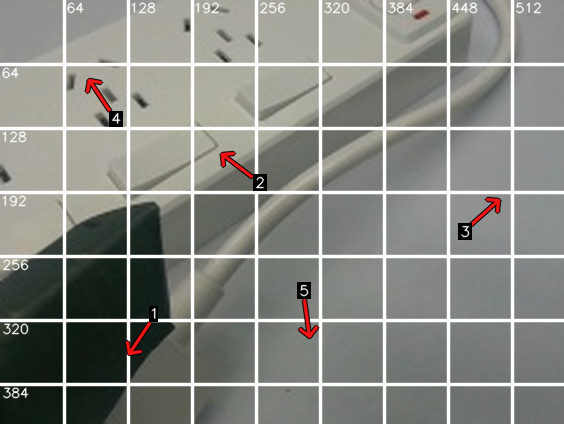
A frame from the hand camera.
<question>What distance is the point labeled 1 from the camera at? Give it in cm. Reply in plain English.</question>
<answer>8.6 cm or so.</answer>
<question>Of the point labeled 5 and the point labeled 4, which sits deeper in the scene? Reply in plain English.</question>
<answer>Farther: the point labeled 4</answer>
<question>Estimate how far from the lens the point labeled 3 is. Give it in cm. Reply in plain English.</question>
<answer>It's roughly 17.1 cm from the lens.</answer>
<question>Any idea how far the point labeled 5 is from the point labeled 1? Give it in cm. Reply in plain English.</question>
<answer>I get 7.8 cm.</answer>
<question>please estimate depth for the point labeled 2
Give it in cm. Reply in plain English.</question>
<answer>I'd say 16.4 cm.</answer>
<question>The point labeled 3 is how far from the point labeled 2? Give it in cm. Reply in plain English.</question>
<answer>Roughly 9.1 cm.</answer>
